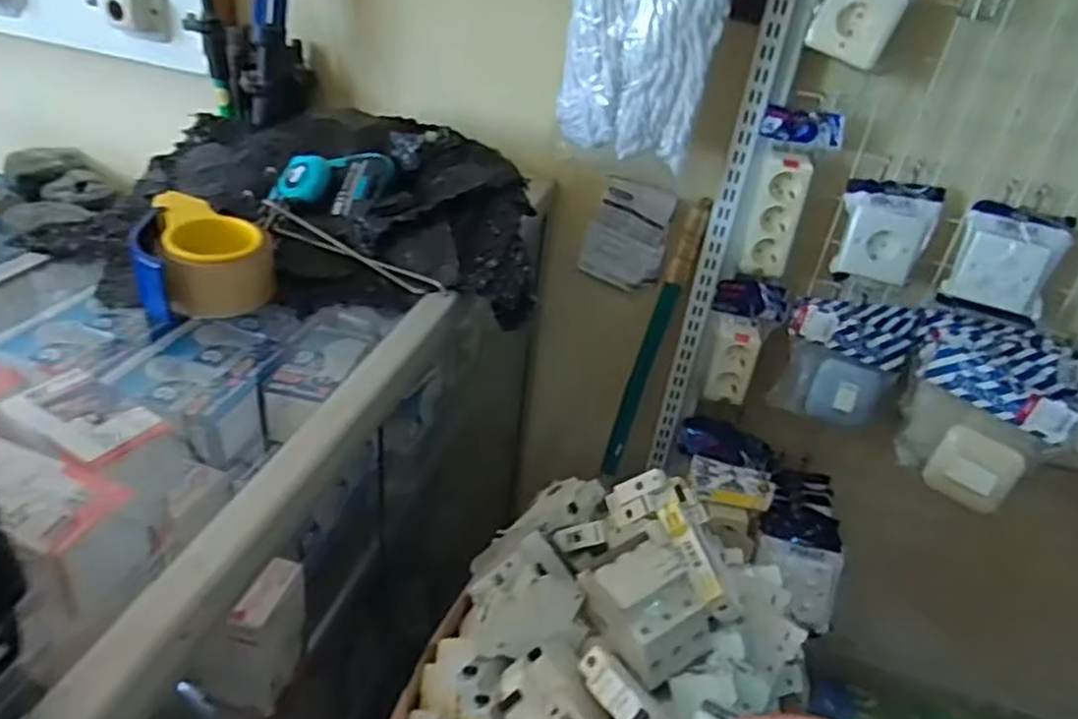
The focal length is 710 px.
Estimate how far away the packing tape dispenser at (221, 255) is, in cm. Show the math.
Edges: (197, 197), (197, 320)
Real size ≈ 11.6 cm
Apparent size = 320 - 197 = 123 px
Distance = focal length × real size / apparent size = 710 × 11.6 / 123 = 67.0 cm
